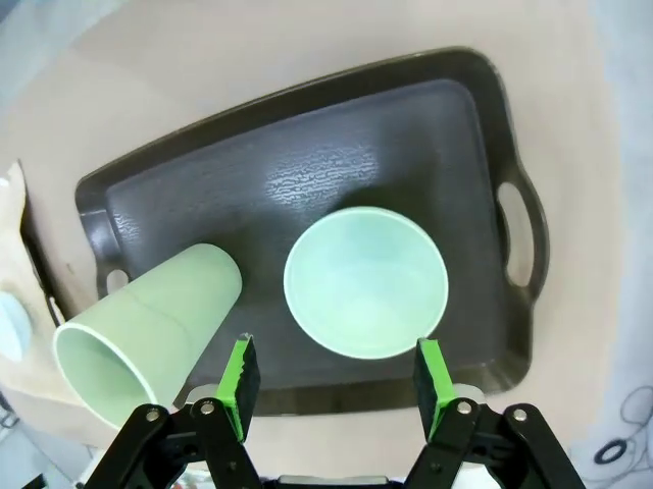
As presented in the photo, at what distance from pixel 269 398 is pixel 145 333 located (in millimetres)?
212

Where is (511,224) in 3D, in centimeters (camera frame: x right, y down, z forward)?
(14.2, -2.1, 26.2)

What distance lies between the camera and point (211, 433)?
9.0 centimetres

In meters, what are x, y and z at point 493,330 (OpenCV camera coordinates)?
(0.148, 0.071, 0.305)

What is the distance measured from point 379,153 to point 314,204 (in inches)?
2.53

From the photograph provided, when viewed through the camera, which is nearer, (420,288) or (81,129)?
(420,288)

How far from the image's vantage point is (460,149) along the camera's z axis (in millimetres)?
256

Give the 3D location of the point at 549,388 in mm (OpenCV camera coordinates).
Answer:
(231, 143, 321)

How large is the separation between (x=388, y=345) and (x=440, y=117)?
0.567 ft

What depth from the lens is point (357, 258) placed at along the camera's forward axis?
28.4 cm

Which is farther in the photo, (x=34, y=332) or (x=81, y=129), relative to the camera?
(x=34, y=332)

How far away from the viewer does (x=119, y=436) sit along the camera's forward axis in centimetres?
8.3

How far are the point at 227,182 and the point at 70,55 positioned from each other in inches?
9.22

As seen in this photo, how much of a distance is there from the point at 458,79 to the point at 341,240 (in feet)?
0.484

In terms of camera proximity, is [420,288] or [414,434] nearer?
[420,288]

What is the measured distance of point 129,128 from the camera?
0.299 meters

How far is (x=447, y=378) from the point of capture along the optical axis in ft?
0.370

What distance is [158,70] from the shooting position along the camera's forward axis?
274 millimetres

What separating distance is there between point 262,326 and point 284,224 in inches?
4.17

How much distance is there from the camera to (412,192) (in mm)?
274

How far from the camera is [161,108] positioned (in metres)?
0.287

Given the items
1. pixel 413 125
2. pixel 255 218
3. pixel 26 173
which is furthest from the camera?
pixel 26 173

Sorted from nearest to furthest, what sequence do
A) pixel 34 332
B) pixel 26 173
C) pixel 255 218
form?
pixel 255 218
pixel 26 173
pixel 34 332
